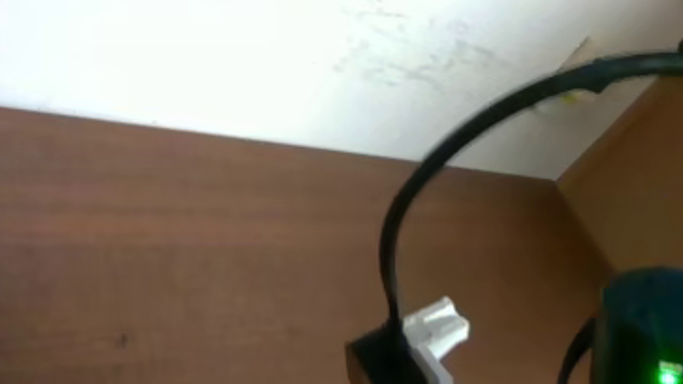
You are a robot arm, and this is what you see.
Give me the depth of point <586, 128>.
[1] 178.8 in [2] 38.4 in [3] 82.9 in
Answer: [2] 38.4 in
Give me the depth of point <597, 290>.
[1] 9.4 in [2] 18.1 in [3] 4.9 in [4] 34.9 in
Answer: [4] 34.9 in
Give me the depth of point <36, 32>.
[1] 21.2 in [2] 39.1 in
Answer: [1] 21.2 in
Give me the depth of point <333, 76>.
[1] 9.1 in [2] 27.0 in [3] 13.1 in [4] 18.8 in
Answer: [2] 27.0 in
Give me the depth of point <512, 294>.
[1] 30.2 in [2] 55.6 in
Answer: [1] 30.2 in
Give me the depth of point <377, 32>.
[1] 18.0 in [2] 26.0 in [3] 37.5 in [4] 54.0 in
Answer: [2] 26.0 in
